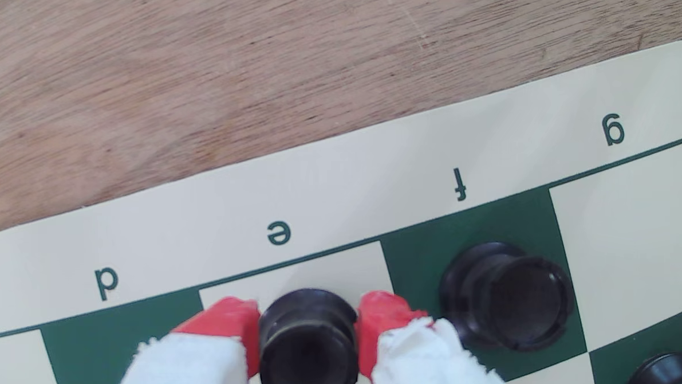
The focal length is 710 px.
- How far apart are the point at (590, 235) and the point at (57, 188) in real space, point to point in centimetres? Return JSON.
- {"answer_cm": 11.5}
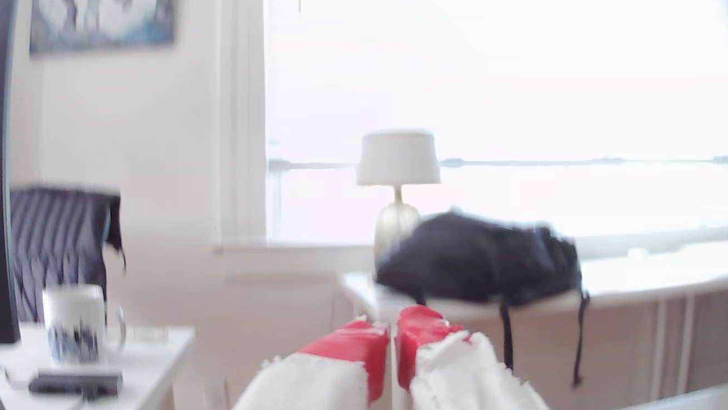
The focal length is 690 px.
- How far apart are the point at (545, 188) and the point at (717, 169) in real space, point to point in centimetres? Return JSON.
- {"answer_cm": 75.5}
